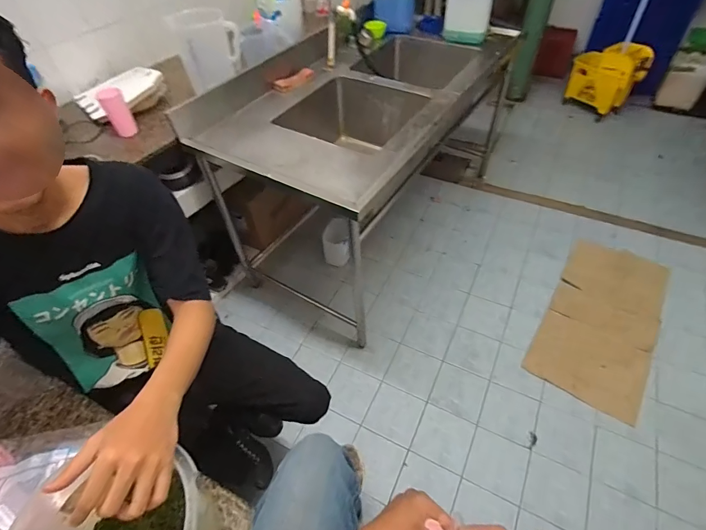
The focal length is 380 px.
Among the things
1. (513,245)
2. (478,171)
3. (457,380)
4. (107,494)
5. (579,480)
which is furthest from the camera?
(478,171)

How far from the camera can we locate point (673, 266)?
1.89 m

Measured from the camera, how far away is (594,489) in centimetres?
133.2

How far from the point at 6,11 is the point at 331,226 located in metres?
1.34

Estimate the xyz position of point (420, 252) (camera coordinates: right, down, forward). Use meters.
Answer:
(0.351, -0.063, 1.982)

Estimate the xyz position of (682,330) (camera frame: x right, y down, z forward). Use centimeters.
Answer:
(146.4, 29.1, 168.3)

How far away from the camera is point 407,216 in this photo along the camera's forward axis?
210.2 centimetres

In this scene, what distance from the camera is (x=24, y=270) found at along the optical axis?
739 mm

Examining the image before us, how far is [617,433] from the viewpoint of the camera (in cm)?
138.2

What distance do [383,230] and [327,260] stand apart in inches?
15.93

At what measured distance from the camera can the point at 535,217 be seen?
2.07m

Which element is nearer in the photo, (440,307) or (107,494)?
(107,494)

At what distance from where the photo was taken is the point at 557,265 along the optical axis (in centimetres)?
187.4

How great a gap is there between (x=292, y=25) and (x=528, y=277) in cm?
156.1

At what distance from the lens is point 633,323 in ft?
5.19

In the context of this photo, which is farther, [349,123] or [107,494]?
[349,123]

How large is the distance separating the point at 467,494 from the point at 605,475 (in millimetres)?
492

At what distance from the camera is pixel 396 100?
1.58 meters

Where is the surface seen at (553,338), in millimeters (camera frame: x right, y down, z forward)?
(894, 329, 1687)

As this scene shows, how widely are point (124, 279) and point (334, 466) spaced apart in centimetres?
51.3

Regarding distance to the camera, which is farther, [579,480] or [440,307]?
[440,307]

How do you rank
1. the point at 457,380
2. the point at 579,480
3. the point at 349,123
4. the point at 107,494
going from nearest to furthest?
the point at 107,494 < the point at 579,480 < the point at 457,380 < the point at 349,123

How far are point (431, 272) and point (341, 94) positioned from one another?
93.3 centimetres
